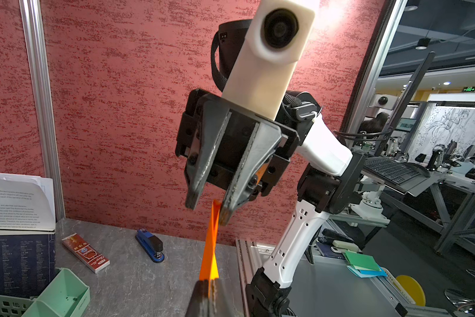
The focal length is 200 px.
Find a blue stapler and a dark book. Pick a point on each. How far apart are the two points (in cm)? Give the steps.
Blue stapler: pixel (151, 245), depth ≈ 68.5 cm
Dark book: pixel (18, 260), depth ≈ 44.5 cm
Offset across the image ≈ 23.4 cm
Depth offset = 68.5 - 44.5 = 24.0 cm
Total distance = √(offset across the image² + depth offset²) = √(23.4² + 24.0²) = 33.5 cm
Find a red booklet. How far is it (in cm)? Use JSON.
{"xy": [86, 252], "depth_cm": 64.6}
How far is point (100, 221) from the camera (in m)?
0.83
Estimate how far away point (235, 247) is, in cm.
80.1
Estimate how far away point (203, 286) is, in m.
0.09
